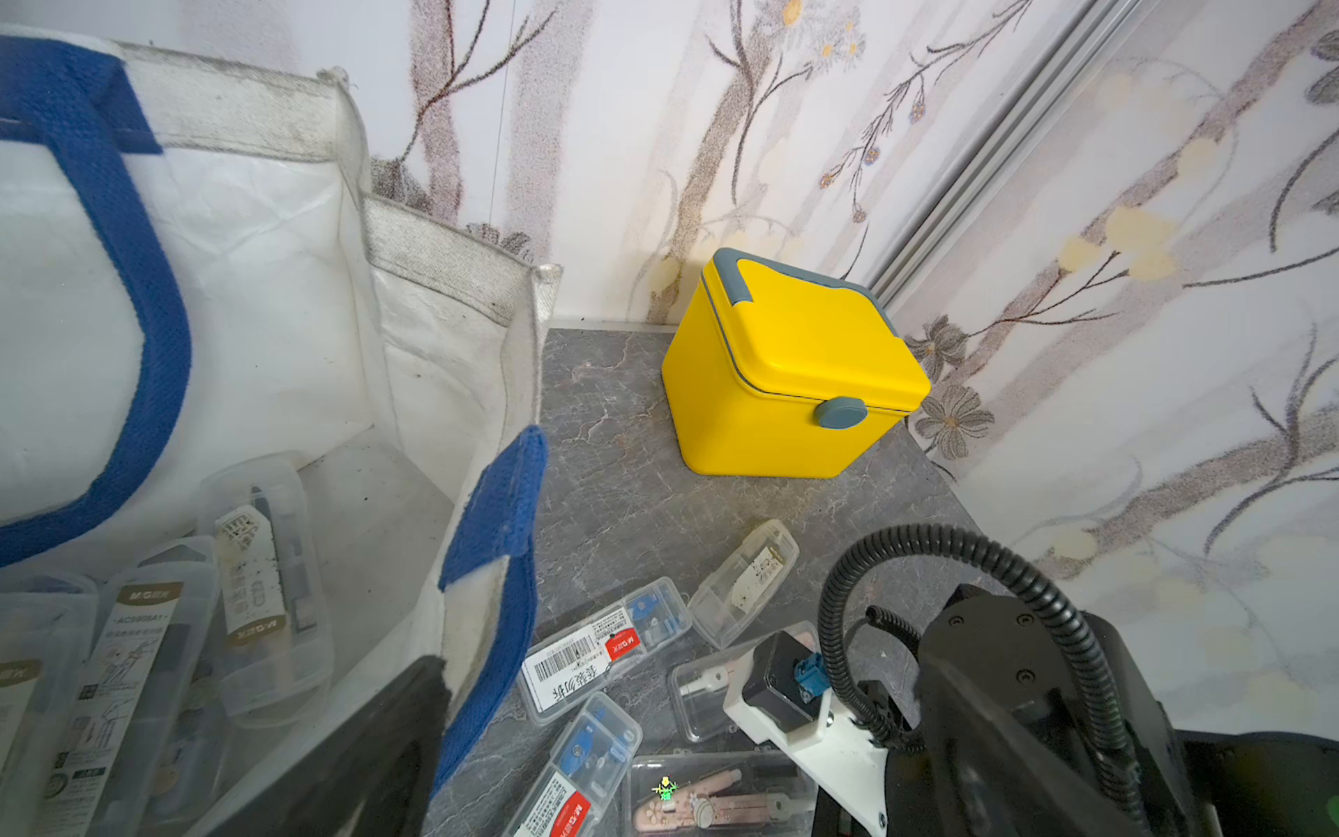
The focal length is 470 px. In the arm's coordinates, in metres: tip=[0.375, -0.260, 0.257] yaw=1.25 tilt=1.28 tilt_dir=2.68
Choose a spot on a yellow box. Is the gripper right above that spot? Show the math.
Yellow box: at (792, 373)
Going straight down, the gripper lands at: (494, 820)
Offset right in the image ≈ 0.136 m
Offset up in the image ≈ 0.244 m
Image right, in the arm's axes = (cos(yaw), sin(yaw)) = (cos(1.25), sin(1.25)) = (0.315, 0.949)
Image up, in the arm's axes = (-sin(yaw), cos(yaw)) = (-0.949, 0.315)
Move = offset right × image right + offset up × image up = 0.136 × (0.315, 0.949) + 0.244 × (-0.949, 0.315) = (-0.189, 0.206) m
New position = tip + move = (0.375, -0.260) + (-0.189, 0.206) = (0.186, -0.054) m
Distance to move = √((-0.189)² + 0.206²) = 0.280 m
Lined up (within 0.02 m)? 0.280 ≥ 0.02, so no
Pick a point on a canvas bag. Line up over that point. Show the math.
Canvas bag: at (239, 312)
Going straight down, the gripper lands at: (494, 820)
Offset right in the image ≈ -0.180 m
Offset up in the image ≈ 0.159 m
Image right, in the arm's axes = (cos(yaw), sin(yaw)) = (cos(1.25), sin(1.25)) = (0.315, 0.949)
Image up, in the arm's axes = (-sin(yaw), cos(yaw)) = (-0.949, 0.315)
Move = offset right × image right + offset up × image up = -0.180 × (0.315, 0.949) + 0.159 × (-0.949, 0.315) = (-0.208, -0.121) m
New position = tip + move = (0.375, -0.260) + (-0.208, -0.121) = (0.167, -0.381) m
Distance to move = √((-0.208)² + (-0.121)²) = 0.241 m
Lined up to begin with (within 0.02 m)? 0.241 ≥ 0.02, so no
